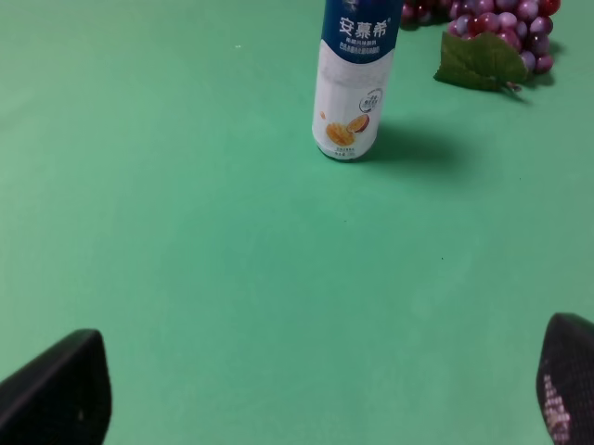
closest to lens, the spot at column 92, row 60 or the spot at column 350, row 286:
the spot at column 350, row 286
camera depth of the spot at column 245, row 320:
0.34 m
measured distance the spot at column 179, row 230 to the spot at column 226, row 165:
0.06 m
the spot at column 568, row 394 observed depth:
0.10 m
direct distance the spot at column 245, row 320–the spot at column 568, row 394:
0.25 m
point-to-point distance the spot at column 350, row 286–the spot at column 92, row 60:
0.28 m
camera-to-spot at column 440, row 243 distance:
0.37 m
depth reading for the spot at column 179, row 230:
0.37 m
